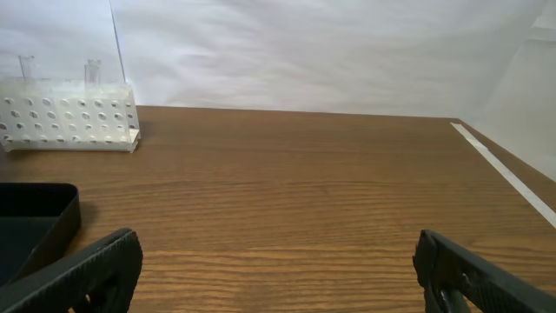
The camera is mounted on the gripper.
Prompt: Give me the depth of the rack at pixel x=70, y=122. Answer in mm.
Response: It's roughly 416 millimeters from the lens.

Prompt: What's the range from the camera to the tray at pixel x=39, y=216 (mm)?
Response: Somewhere near 317 millimeters.

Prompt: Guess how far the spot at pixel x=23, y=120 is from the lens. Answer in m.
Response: It's 0.407 meters away.

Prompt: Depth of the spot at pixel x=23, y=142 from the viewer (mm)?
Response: Somewhere near 421 millimeters.

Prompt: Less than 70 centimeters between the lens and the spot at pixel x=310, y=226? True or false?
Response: True.

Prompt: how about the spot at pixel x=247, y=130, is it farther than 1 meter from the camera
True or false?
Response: False.

